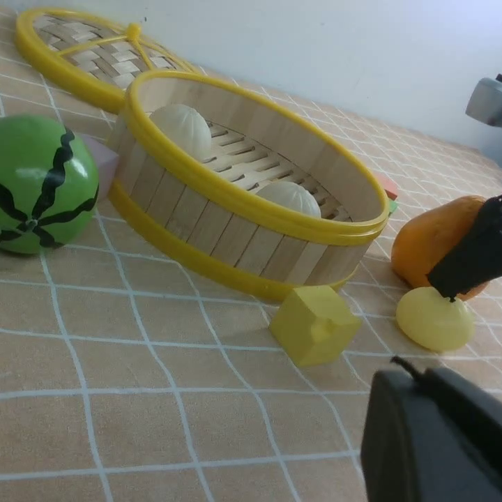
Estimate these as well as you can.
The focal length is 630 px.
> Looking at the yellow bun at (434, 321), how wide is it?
3.9cm.
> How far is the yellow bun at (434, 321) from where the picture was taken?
44.5cm.
